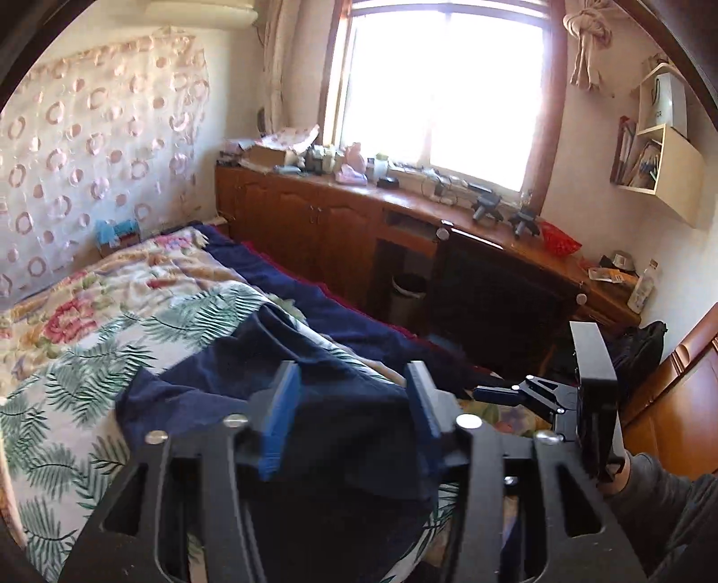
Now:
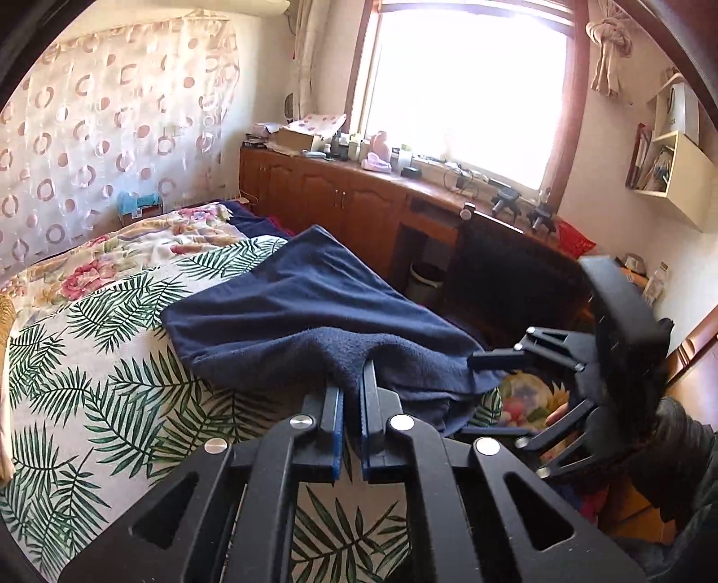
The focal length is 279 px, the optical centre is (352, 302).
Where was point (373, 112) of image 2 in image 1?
[347, 122]
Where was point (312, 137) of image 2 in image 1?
[285, 152]
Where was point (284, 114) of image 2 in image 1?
[257, 128]
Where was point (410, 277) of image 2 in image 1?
[392, 291]
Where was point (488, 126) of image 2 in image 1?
[464, 129]
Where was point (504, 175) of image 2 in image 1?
[484, 178]
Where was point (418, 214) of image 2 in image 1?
[395, 227]
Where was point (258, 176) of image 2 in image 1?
[234, 195]
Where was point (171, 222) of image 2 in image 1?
[146, 252]
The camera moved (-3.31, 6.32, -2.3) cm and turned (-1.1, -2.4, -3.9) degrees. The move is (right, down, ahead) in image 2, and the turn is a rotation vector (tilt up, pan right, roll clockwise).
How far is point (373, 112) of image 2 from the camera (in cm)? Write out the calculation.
In image 1: (347, 122)
Lens distortion: too large to triangulate
Depth by eye ≈ 155.6 cm
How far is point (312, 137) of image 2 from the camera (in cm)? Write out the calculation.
In image 1: (285, 152)
Lens distortion: too large to triangulate
Depth by eye ≈ 149.0 cm
